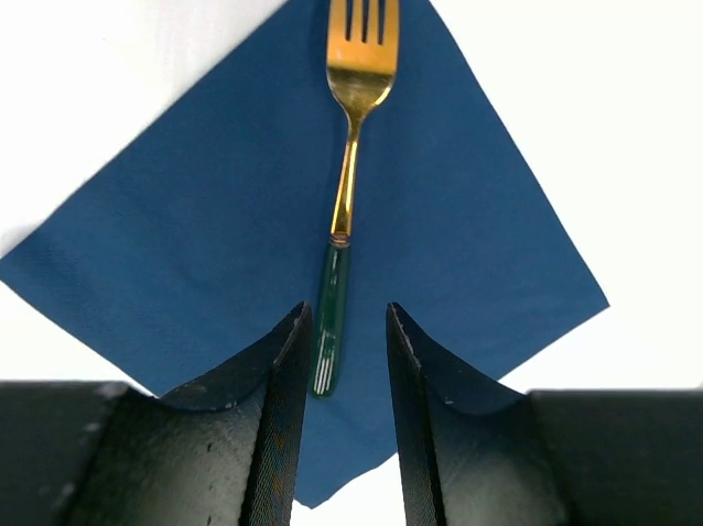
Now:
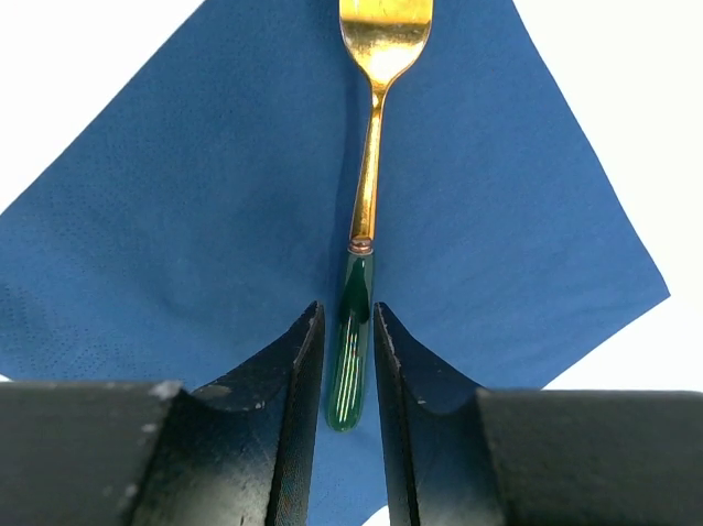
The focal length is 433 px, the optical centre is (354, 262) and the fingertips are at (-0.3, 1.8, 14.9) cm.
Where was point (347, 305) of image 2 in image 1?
[325, 288]
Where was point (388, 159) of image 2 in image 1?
[364, 173]
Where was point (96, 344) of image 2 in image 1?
[127, 305]
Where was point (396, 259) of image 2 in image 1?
[369, 253]
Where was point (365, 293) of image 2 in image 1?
[342, 278]
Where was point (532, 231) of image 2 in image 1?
[485, 240]
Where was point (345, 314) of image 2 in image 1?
[324, 295]
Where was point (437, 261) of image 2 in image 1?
[404, 258]
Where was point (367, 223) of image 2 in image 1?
[345, 222]
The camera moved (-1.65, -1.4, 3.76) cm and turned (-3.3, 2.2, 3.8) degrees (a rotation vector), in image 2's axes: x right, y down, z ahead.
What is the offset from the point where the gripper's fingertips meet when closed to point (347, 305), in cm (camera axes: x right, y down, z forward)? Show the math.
Same point in image 1: (325, 288)
Lens distortion: small
With the camera's turn undone = (325, 288) rotated by (3.3, -2.2, -3.8) degrees = (309, 266)
Parallax in y = 266 - 305 = -39 px
Pixels from centre = 266 - 262 = 4 px
Depth = (focal length · move down - pixels from centre · move ahead) / parallax = (433 · (-1.4) - 4 · 3.76) / (-39) = (-606.2 - 15.04) / (-39) = -621.24 / (-39) = 15.9 cm
Right of the camera = (x - centre x) · depth / focal length = (347 - 354) · 15.9 / 433 = -0.3 cm
Down from the camera = (y - centre y) · depth / focal length = (305 - 262) · 15.9 / 433 = 1.6 cm
Offset = (right, down, depth) - fingertips = (-0.3, 1.6, 15.9) - (-0.3, 1.8, 14.9) = (0.0, -0.2, 1.0) cm
Would the fingertips close on that exact spot? maybe
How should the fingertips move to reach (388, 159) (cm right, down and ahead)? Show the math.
Same point in image 1: (364, 173)
Lens distortion: small
With the camera's turn undone = (364, 173) rotated by (3.3, -2.2, -3.8) degrees = (341, 147)
Parallax in x = 341 - 388 = -47 px
Pixels from centre = 341 - 354 = -13 px
Depth = (focal length · move right - pixels from centre · move ahead) / parallax = (433 · (-1.65) - (-13) · 3.76) / (-47) = (-714.45 - (-48.88)) / (-47) = -665.57 / (-47) = 14.2 cm
Right of the camera = (x - centre x) · depth / focal length = (388 - 354) · 14.2 / 433 = 1.1 cm
Down from the camera = (y - centre y) · depth / focal length = (159 - 262) · 14.2 / 433 = -3.4 cm
Offset = (right, down, depth) - fingertips = (1.1, -3.4, 14.2) - (-0.3, 1.8, 14.9) = (1.4, -5.2, -0.7) cm
Would the fingertips close on that exact spot? no
